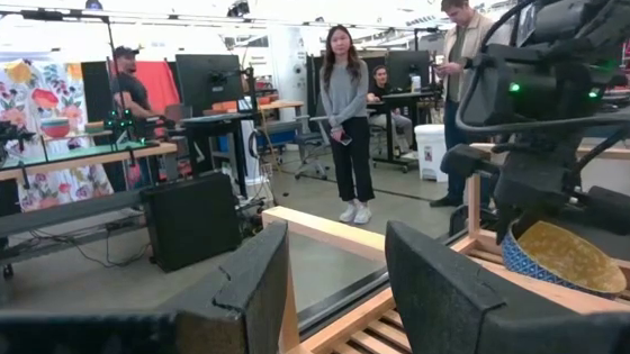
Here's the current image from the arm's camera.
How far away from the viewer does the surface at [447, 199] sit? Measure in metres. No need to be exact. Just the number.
3.3
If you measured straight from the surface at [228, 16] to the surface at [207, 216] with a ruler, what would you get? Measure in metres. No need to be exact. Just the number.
3.1
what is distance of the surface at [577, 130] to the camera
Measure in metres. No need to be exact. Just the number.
0.3
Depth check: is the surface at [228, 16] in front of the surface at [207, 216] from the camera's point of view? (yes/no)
No.
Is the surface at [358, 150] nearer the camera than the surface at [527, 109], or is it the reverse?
surface at [527, 109]
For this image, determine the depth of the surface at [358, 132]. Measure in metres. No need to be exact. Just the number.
2.8
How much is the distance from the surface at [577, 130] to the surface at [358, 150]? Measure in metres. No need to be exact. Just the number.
2.5
